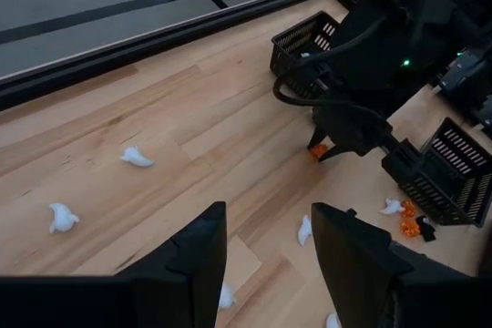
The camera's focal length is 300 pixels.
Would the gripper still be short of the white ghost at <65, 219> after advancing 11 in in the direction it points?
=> no
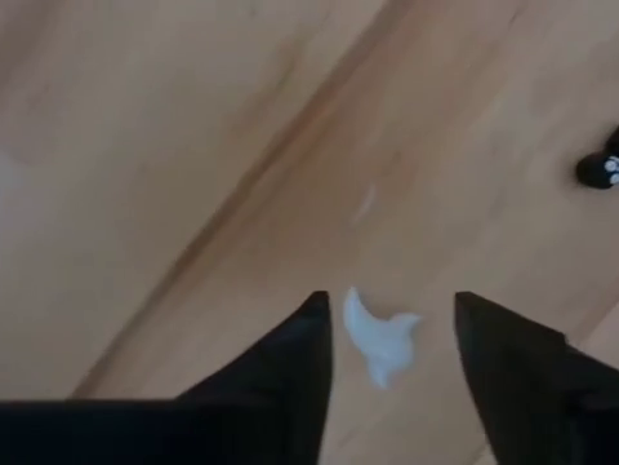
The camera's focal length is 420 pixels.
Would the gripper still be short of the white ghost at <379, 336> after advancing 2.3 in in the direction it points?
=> no
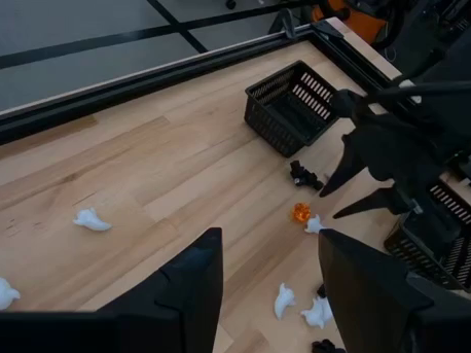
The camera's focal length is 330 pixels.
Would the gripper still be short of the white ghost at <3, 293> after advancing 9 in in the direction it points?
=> no
